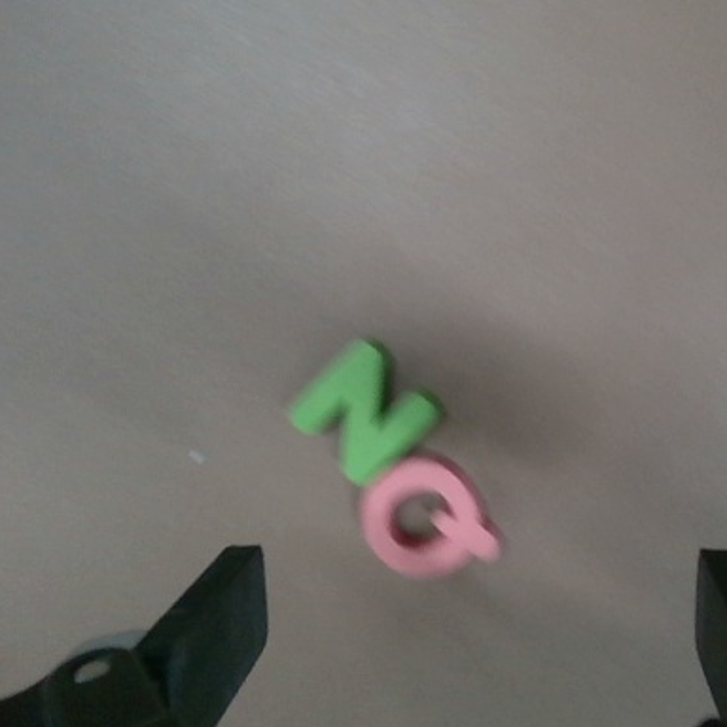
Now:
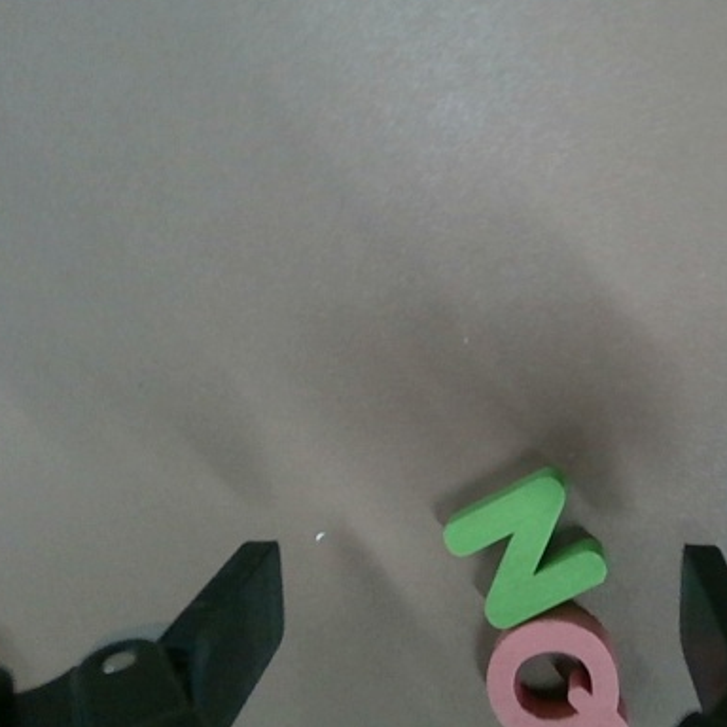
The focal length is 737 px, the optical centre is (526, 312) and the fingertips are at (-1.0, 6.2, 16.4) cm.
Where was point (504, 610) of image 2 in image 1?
[360, 467]
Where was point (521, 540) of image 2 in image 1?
[359, 406]
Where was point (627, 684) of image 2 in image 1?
[488, 505]
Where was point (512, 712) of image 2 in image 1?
[395, 554]
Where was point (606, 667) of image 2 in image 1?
[460, 491]
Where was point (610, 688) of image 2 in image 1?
[467, 507]
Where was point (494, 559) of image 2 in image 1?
[343, 431]
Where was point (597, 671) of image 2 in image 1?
[453, 497]
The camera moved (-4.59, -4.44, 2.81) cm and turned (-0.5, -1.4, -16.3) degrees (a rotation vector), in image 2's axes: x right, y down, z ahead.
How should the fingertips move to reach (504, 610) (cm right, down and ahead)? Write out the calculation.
Match in image 1: (360, 467)
Lens distortion: small
Without the rotation = (360, 467) rotated by (0.5, 1.4, 16.3) degrees = (343, 410)
Disparity in y = 410 - 610 = -200 px
Pixels from centre = 410 - 312 = 98 px
Depth = (focal length × move down - pixels from centre × move ahead) / disparity = (737 × (-4.44) - 98 × 2.81) / (-200) = (-3272.28 - 275.38) / (-200) = -3547.66 / (-200) = 17.7 cm
Right of the camera = (x - centre x) × depth / focal length = (504 - 526) × 17.7 / 737 = -0.5 cm
Down from the camera = (y - centre y) × depth / focal length = (610 - 312) × 17.7 / 737 = 7.2 cm
From the fingertips = (right, down, depth) - fingertips = (-0.5, 7.2, 17.7) - (-1.0, 6.2, 16.4) = (0.5, 1.0, 1.3) cm
Is that point where the fingertips would close? maybe
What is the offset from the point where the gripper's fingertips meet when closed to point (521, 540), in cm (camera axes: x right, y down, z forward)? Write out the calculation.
Match in image 1: (359, 406)
Lens distortion: small
Without the rotation = (359, 406) rotated by (0.5, 1.4, 16.3) degrees = (359, 351)
Disparity in y = 351 - 540 = -189 px
Pixels from centre = 351 - 312 = 39 px
Depth = (focal length × move down - pixels from centre × move ahead) / disparity = (737 × (-4.44) - 39 × 2.81) / (-189) = (-3272.28 - 109.59) / (-189) = -3381.87 / (-189) = 17.9 cm
Right of the camera = (x - centre x) × depth / focal length = (521 - 526) × 17.9 / 737 = -0.1 cm
Down from the camera = (y - centre y) × depth / focal length = (540 - 312) × 17.9 / 737 = 5.5 cm
From the fingertips = (right, down, depth) - fingertips = (-0.1, 5.5, 17.9) - (-1.0, 6.2, 16.4) = (0.9, -0.7, 1.5) cm
Is that point where the fingertips would close? no
